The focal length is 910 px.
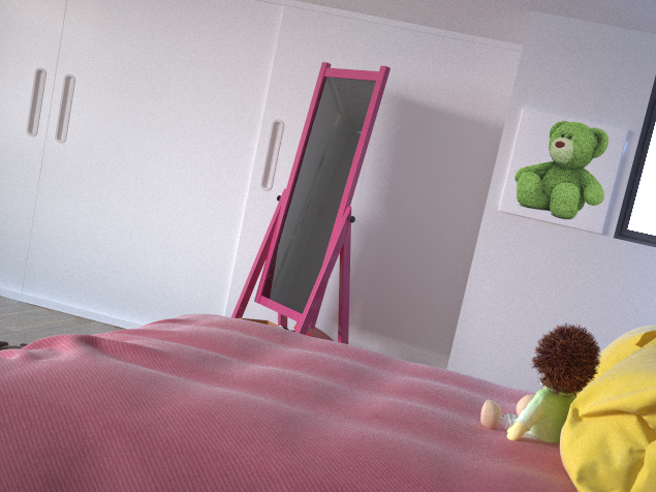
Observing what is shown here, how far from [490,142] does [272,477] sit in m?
2.84

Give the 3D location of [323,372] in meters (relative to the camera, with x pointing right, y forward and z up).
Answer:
(-0.01, 2.56, -0.36)

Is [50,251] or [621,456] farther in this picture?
[50,251]

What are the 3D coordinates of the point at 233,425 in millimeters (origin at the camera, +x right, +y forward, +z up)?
(-199, 1925, -379)

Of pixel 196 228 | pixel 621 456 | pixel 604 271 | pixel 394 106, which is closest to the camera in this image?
pixel 621 456

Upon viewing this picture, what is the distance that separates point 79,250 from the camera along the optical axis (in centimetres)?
488

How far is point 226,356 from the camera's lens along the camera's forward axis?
2587 mm

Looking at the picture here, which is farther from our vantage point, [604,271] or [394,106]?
[394,106]

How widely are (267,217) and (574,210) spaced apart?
1540 millimetres

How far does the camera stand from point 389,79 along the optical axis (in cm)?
443

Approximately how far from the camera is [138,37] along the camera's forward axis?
4763 mm

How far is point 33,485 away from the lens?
1.80 metres

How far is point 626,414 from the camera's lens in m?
1.88

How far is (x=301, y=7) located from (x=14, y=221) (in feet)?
6.15

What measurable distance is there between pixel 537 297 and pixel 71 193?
248 centimetres

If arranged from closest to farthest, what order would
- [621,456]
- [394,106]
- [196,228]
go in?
[621,456] < [394,106] < [196,228]

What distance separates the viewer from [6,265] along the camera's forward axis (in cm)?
499

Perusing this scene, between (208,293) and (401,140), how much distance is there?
4.10 feet

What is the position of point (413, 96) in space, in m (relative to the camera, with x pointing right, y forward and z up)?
(0.41, 4.40, 0.70)

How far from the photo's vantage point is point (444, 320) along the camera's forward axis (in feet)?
14.4

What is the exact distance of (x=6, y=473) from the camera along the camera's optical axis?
71.7 inches

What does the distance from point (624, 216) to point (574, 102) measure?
1.72 feet

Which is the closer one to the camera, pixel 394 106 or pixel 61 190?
pixel 394 106
